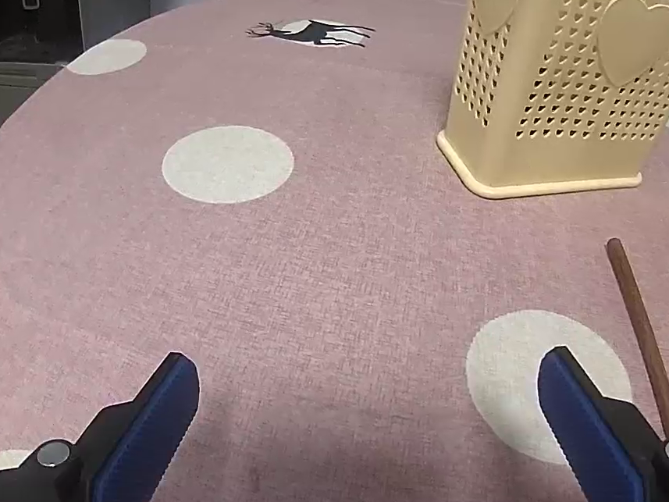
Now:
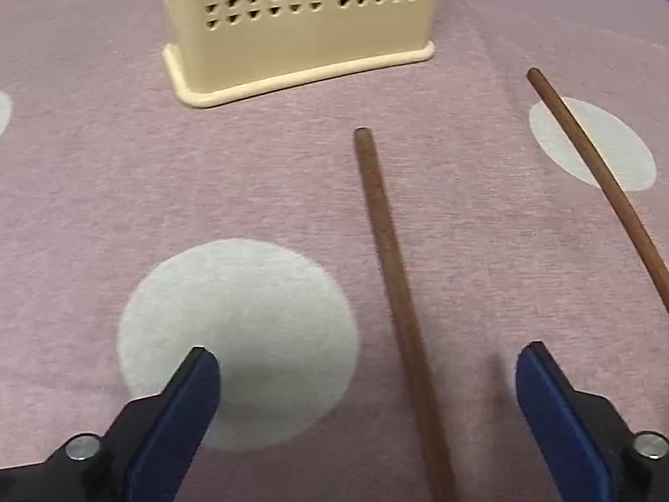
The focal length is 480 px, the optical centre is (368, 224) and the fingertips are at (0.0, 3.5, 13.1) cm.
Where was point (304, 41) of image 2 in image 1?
[569, 160]
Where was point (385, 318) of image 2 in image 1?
[645, 378]
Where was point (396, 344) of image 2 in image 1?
[653, 396]
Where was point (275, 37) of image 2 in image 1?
[553, 153]
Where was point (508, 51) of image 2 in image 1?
out of view
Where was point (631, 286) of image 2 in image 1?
out of view
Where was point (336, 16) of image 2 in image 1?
[595, 144]
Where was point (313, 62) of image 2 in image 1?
[570, 177]
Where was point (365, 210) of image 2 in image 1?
[622, 301]
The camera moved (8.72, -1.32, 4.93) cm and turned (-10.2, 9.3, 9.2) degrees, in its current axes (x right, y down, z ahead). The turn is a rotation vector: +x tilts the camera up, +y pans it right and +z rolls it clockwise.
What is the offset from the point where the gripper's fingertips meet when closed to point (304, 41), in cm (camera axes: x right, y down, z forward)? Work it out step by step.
Same point in image 1: (569, 160)
Lens distortion: too large to triangulate
Estimated depth ≈ 19.7 cm
Right of the camera ≈ -2.8 cm
Down from the camera ≈ -8.0 cm
From the fingertips = (right, down, depth) - fingertips = (-2.8, -8.0, 19.7) - (0.0, 3.5, 13.1) = (-2.8, -11.5, 6.6) cm
Is that point where the fingertips would close? no
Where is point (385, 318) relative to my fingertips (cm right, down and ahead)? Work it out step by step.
Same point in image 1: (645, 378)
Lens distortion: too large to triangulate
Estimated depth ≈ 14.2 cm
Right of the camera = (x - centre x) × depth / focal length = (385 - 368) × 14.2 / 480 = 0.5 cm
Down from the camera = (y - centre y) × depth / focal length = (318 - 224) × 14.2 / 480 = 2.8 cm
From the fingertips = (right, down, depth) - fingertips = (0.5, 2.8, 14.2) - (0.0, 3.5, 13.1) = (0.5, -0.7, 1.1) cm
Is that point where the fingertips would close? maybe
